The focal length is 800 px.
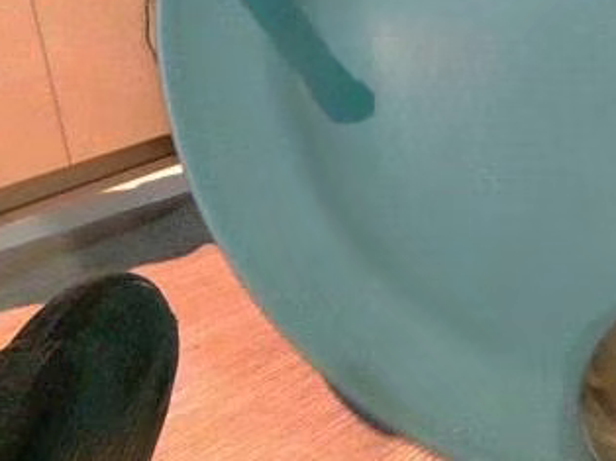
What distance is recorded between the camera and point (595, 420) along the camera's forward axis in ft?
0.476

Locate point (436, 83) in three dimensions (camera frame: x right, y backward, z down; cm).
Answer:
(2.9, -17.7, -3.3)

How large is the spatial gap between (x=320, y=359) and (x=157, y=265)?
0.296ft

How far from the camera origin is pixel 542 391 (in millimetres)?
156

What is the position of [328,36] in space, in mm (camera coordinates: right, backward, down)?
(5, -177, -43)

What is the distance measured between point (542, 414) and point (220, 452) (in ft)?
0.219

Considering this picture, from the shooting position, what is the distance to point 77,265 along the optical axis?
0.808ft

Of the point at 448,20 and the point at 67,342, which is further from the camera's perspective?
the point at 448,20

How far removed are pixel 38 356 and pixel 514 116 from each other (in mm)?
126

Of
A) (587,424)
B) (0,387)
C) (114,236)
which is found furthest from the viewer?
(114,236)

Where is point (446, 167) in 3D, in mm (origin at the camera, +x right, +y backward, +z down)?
(31, -174, -14)

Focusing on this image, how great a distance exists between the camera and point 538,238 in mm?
170

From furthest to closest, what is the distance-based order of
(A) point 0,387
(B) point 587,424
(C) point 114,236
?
(C) point 114,236
(B) point 587,424
(A) point 0,387

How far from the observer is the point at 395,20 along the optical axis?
0.179 meters

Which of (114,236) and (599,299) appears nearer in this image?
(599,299)

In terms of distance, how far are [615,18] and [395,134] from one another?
0.057m

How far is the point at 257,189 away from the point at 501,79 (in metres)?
0.061

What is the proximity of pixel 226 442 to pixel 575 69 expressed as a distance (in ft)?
0.370

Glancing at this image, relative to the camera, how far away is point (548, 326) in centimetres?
16.3

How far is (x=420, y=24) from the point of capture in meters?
0.179

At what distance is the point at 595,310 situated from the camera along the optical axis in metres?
0.164

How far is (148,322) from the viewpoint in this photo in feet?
0.317
